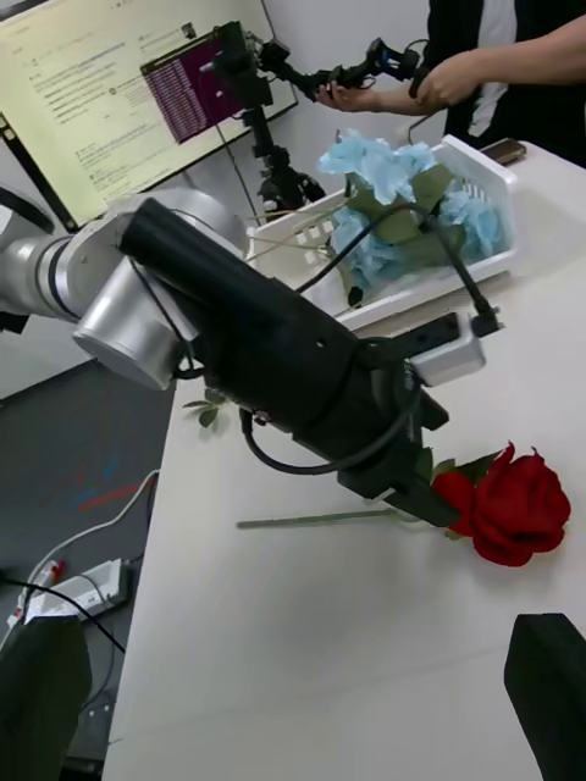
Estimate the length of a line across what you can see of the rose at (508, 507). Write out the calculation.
Physical size ≈ 8.6 cm
Edge pixels: (456, 531), (560, 484)
Apparent size = √((560 - 456)² + (531 - 484)²) = 114 px
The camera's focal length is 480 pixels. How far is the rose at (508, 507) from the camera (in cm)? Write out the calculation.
Depth = focal length · physical size / apparent size = 480 · 8.6 / 114 = 36.2 cm
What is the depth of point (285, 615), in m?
0.42
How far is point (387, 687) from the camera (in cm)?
34.8
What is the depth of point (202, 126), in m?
1.82
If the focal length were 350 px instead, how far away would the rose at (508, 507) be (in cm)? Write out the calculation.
Depth = focal length · physical size / apparent size = 350 · 8.6 / 114 = 26.4 cm
